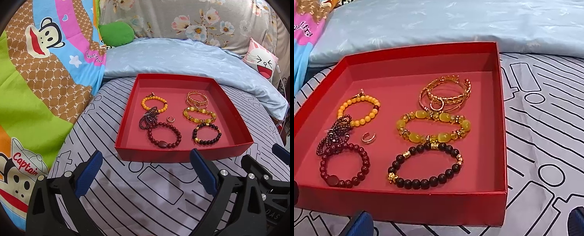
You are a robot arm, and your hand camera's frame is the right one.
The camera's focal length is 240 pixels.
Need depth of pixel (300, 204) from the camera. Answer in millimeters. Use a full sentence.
Along the camera's viewing axis, pixel (300, 204) is 202 millimetres out.
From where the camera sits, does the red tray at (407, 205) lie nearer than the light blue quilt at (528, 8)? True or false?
True
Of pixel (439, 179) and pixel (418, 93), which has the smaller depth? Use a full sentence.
Between pixel (439, 179) and pixel (418, 93), the one that comes first in depth is pixel (439, 179).
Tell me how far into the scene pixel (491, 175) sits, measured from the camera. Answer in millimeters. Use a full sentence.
The camera sees pixel (491, 175) at a depth of 207 millimetres.
